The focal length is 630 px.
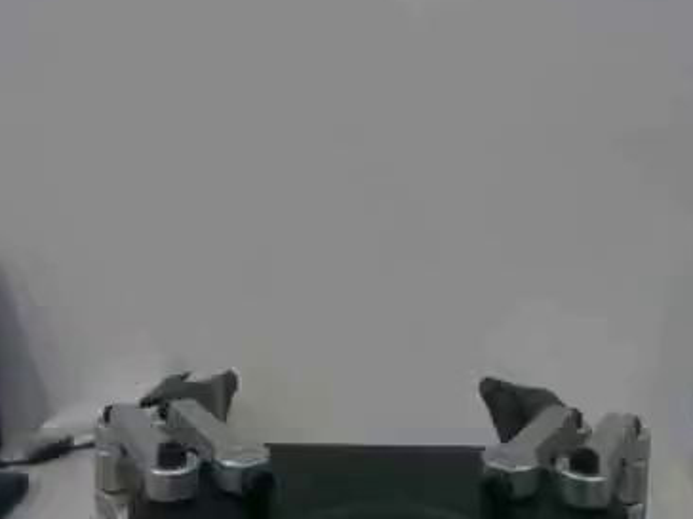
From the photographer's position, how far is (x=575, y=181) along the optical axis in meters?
0.658

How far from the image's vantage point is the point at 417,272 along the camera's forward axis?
70.7 cm

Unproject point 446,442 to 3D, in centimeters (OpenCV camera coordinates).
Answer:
(11.4, 20.9, 73.0)

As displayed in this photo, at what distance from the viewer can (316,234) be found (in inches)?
28.42

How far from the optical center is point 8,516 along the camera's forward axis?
21.87 inches

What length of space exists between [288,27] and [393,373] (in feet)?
1.341

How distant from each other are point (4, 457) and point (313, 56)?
57.2 centimetres

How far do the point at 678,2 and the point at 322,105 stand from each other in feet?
1.215

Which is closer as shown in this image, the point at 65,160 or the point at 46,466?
the point at 46,466

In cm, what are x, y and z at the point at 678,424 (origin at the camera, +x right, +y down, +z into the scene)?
(35.4, 17.6, 67.9)

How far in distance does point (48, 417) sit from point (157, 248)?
27.6 centimetres

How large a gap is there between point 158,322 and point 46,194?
0.215 m

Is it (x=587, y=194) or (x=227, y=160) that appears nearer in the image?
(x=587, y=194)

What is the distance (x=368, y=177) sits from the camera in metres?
0.700

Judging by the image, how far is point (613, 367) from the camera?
68.4 cm

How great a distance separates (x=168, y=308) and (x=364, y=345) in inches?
9.64

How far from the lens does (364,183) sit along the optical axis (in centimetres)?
70.2

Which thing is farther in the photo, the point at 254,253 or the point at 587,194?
the point at 254,253

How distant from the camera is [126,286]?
2.542 feet

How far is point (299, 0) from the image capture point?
68.2 cm

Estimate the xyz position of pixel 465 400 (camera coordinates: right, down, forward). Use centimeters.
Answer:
(13.4, 15.9, 71.9)
